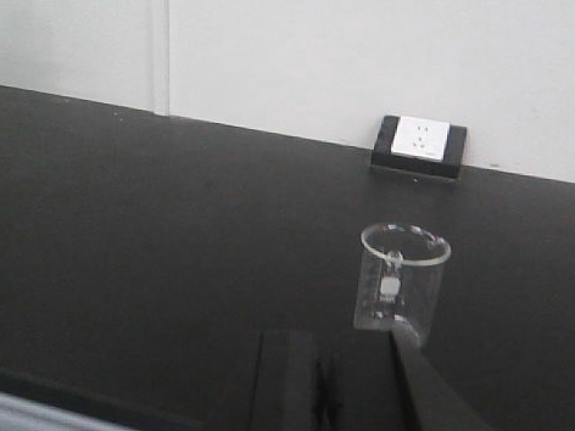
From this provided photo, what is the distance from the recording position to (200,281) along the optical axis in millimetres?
611

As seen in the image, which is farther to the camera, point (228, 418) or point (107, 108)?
point (107, 108)

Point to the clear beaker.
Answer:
[402, 284]

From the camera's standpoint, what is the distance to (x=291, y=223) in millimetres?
753

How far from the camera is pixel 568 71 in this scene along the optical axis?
0.935m

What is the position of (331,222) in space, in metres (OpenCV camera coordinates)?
(0.057, 0.009, 0.767)

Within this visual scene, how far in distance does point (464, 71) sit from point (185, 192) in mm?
507

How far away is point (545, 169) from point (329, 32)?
43.8cm

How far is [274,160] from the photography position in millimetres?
982

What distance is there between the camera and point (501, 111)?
0.990 meters

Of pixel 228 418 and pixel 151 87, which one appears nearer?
pixel 228 418

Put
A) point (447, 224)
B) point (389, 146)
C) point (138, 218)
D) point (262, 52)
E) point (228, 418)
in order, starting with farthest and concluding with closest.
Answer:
point (262, 52)
point (389, 146)
point (447, 224)
point (138, 218)
point (228, 418)

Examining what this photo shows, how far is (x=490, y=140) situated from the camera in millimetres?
1013

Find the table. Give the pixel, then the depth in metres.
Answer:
[119, 222], 0.726 metres

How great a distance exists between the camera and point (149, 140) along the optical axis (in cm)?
102.5

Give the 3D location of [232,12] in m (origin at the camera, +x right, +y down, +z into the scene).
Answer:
(-0.097, -0.359, 1.069)

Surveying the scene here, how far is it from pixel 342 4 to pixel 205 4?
0.821ft

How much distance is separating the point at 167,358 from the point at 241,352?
60 millimetres

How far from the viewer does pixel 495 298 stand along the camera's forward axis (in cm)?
61.9
